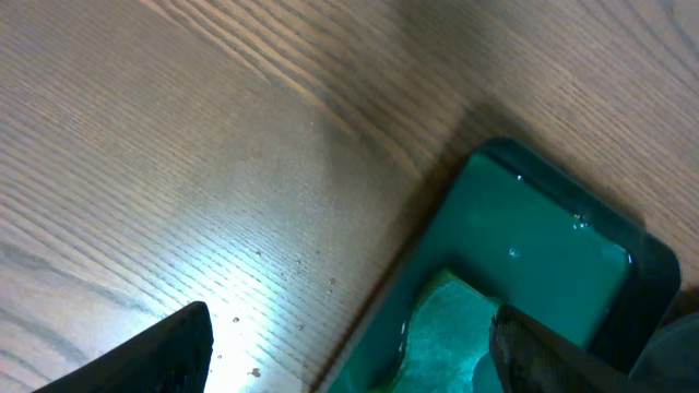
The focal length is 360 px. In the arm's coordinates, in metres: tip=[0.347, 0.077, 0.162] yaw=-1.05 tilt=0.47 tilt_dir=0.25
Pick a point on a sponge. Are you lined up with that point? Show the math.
Sponge: pixel (443, 326)
Where the gripper would land: (319, 241)
Error right in the image ~ 0.088 m
Error up in the image ~ -0.058 m
Image right, in the arm's axes = (cos(yaw), sin(yaw)) = (cos(-1.05), sin(-1.05)) = (0.498, -0.867)
Image up, in the arm's axes = (-sin(yaw), cos(yaw)) = (0.867, 0.498)
Move = error right * image right + error up * image up = 0.088 * (0.498, -0.867) + (-0.058) * (0.867, 0.498) = (-0.006, -0.105) m
Target = tip + move = (0.347, 0.077) + (-0.006, -0.105) = (0.341, -0.028) m
Distance to move = sqrt((-0.006)**2 + (-0.105)**2) = 0.105 m
Lined up (within 0.02 m)? 0.105 >= 0.02, so no
